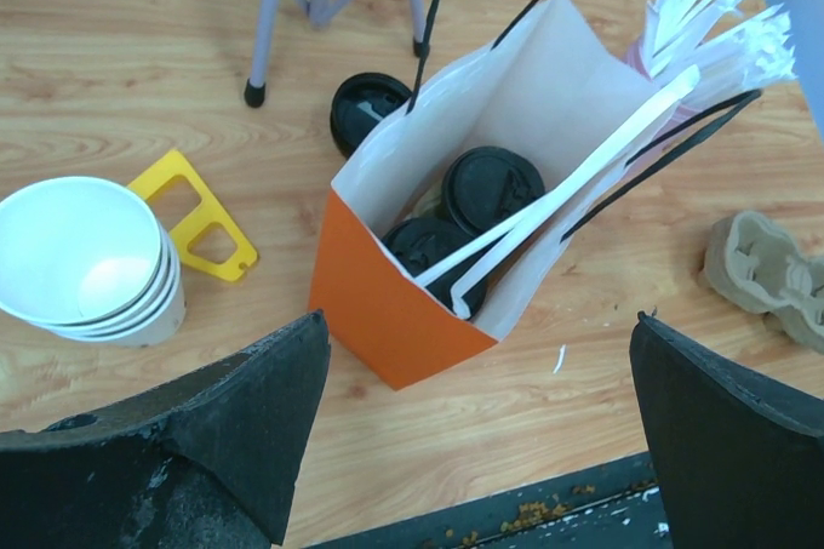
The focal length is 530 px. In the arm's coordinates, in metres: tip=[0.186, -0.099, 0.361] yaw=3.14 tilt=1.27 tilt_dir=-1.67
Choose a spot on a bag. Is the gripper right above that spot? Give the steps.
Bag: at (541, 97)
Going straight down, the gripper lands at: (357, 417)
Gap right in the picture ≈ 0.096 m
Gap up in the picture ≈ 0.220 m
Picture right, in the arm's axes = (cos(yaw), sin(yaw)) = (cos(3.14), sin(3.14)) = (-1.000, 0.002)
Picture up, in the arm's axes = (-sin(yaw), cos(yaw)) = (-0.002, -1.000)
Move = gap right × picture right + gap up × picture up = 0.096 × (-1.000, 0.002) + 0.220 × (-0.002, -1.000) = (-0.096, -0.220) m
Goal = tip + move = (0.186, -0.099) + (-0.096, -0.220) = (0.090, -0.319) m
Distance to move = √((-0.096)² + (-0.220)²) = 0.240 m
Lined up (within 0.02 m)? 0.240 ≥ 0.02, so no
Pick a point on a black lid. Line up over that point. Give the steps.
Black lid: at (373, 93)
Going straight down, the gripper lands at: (357, 417)
Gap right in the picture ≈ -0.017 m (measured parallel to the ground, though from here the point appears right of the landing spot)
Gap up in the picture ≈ 0.314 m
Picture right, in the arm's axes = (cos(yaw), sin(yaw)) = (cos(3.14), sin(3.14)) = (-1.000, 0.002)
Picture up, in the arm's axes = (-sin(yaw), cos(yaw)) = (-0.002, -1.000)
Move = gap right × picture right + gap up × picture up = -0.017 × (-1.000, 0.002) + 0.314 × (-0.002, -1.000) = (0.016, -0.314) m
Goal = tip + move = (0.186, -0.099) + (0.016, -0.314) = (0.202, -0.413) m
Distance to move = √(0.016² + (-0.314)²) = 0.314 m
Lined up before the move (within 0.02 m)? 0.314 ≥ 0.02, so no
